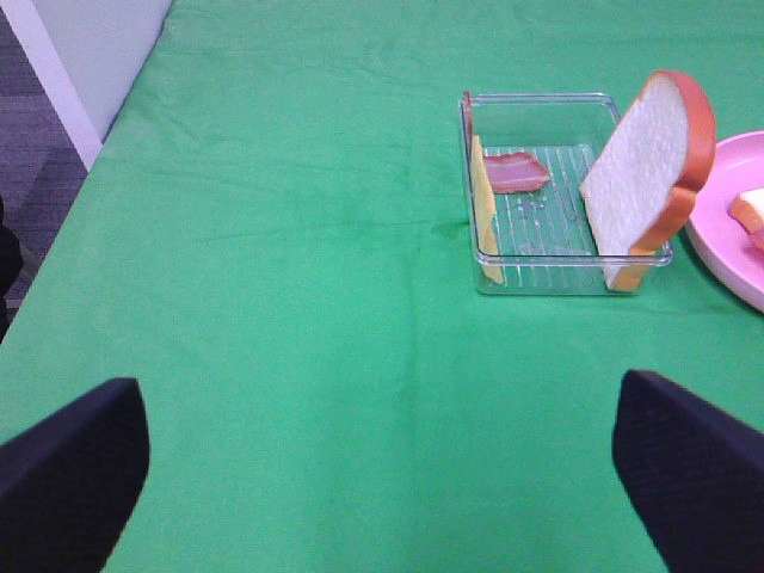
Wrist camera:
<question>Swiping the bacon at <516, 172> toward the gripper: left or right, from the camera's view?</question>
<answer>left</answer>
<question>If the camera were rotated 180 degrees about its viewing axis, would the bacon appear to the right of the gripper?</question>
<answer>no</answer>
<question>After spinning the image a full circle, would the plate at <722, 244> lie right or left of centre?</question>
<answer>right</answer>
